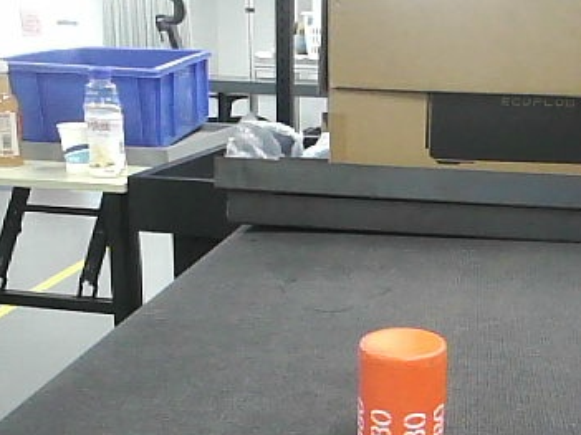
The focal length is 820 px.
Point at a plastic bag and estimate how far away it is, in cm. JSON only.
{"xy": [255, 139], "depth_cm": 144.2}
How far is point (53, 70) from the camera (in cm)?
148.7
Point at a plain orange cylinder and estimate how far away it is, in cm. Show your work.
Location: (399, 359)
Opposite edges: (358, 412), (444, 412)
Span in pixels = 444 − 358 = 86 px
Real span ≈ 4.3 cm
Depth = focal length × real span / span in pixels = 820 × 4.3 / 86 = 41.0 cm
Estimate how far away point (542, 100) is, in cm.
89.1
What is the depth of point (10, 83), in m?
1.504
